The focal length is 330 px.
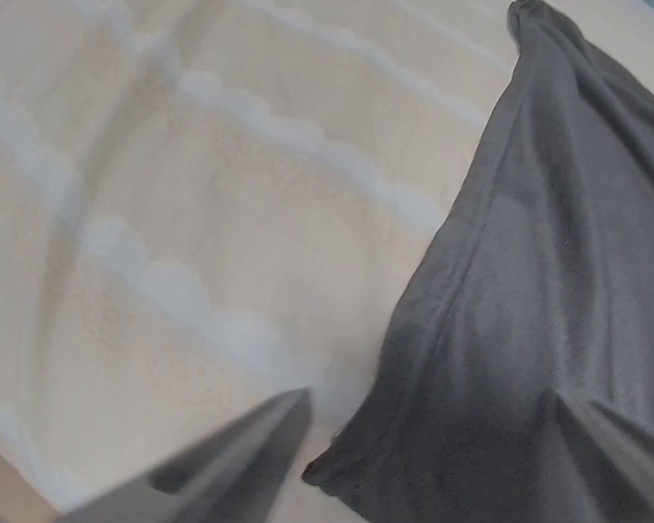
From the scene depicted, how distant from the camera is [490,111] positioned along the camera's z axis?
158 mm

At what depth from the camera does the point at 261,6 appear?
0.552 ft

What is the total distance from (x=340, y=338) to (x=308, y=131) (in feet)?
0.281

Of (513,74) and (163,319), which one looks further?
(513,74)

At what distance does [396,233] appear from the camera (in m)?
0.123

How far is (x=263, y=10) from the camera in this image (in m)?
0.167

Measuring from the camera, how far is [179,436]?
0.308 feet

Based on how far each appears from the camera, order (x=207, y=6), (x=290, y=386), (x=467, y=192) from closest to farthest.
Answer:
1. (x=290, y=386)
2. (x=467, y=192)
3. (x=207, y=6)

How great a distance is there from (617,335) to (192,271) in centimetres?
17.7

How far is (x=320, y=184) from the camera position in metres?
0.128

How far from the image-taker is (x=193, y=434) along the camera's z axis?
94 millimetres

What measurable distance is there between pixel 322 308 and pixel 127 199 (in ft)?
0.269

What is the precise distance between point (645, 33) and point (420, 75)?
0.643 metres

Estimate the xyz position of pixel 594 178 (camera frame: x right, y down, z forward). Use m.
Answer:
(0.151, -0.047, 0.145)

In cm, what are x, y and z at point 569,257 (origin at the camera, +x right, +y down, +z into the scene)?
(10.9, 0.0, 12.5)

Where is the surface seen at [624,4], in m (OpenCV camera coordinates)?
(0.610, -0.578, 0.400)

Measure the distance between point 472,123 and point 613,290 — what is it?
0.114 m

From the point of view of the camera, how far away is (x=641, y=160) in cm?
15.8

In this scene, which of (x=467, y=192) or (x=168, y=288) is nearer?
(x=168, y=288)

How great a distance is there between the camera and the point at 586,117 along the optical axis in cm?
16.7

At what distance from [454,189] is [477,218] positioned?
1.7 centimetres

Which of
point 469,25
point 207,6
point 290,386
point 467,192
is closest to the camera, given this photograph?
point 290,386

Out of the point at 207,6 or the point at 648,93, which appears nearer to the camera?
the point at 207,6
